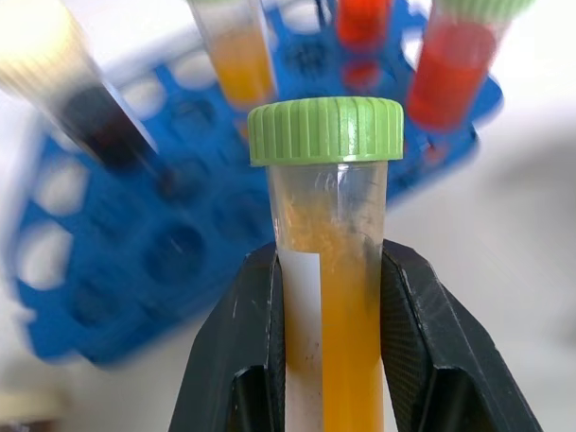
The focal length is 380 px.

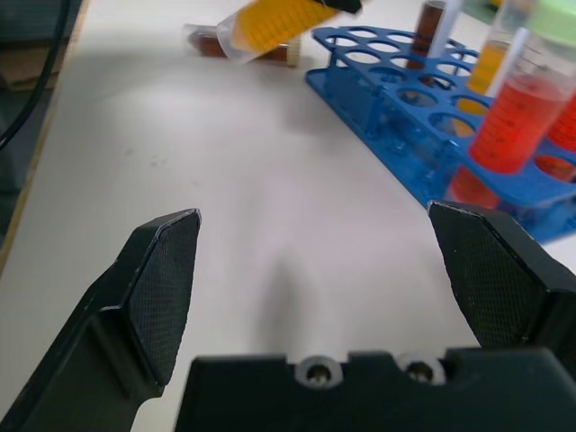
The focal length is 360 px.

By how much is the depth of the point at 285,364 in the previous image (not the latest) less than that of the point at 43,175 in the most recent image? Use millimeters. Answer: 136 millimetres.
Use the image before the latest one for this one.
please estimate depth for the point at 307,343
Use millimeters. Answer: About 80 millimetres.
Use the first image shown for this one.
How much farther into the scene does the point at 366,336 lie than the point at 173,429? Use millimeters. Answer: About 28 millimetres.
